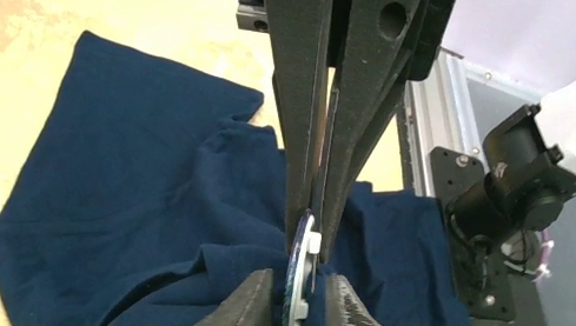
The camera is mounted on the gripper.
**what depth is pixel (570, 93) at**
397 mm

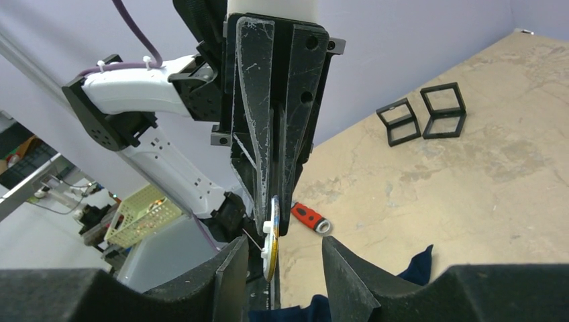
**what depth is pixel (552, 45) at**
591 mm

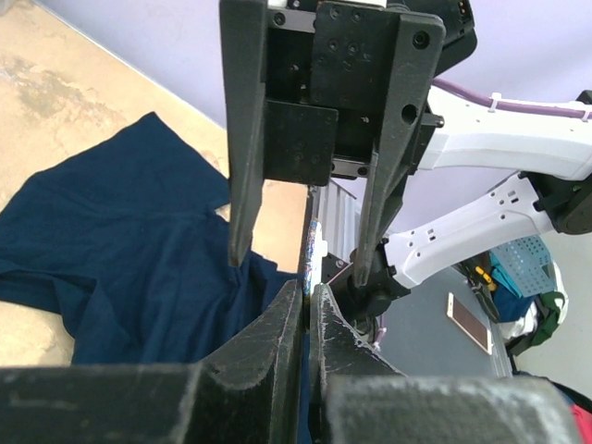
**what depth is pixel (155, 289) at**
443 mm

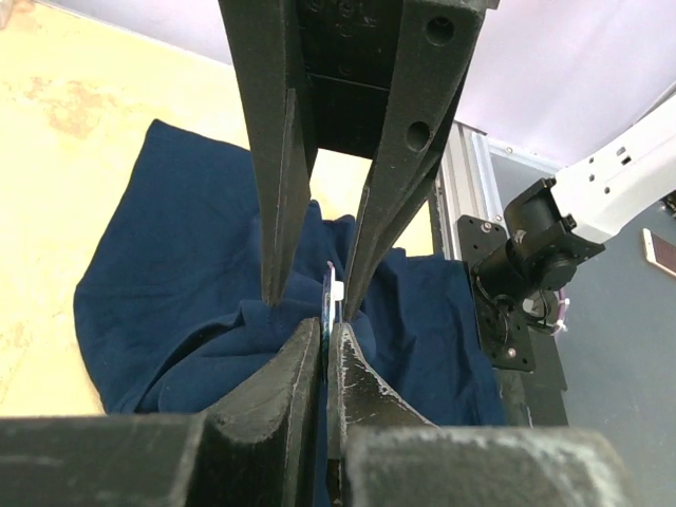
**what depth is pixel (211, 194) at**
458 mm

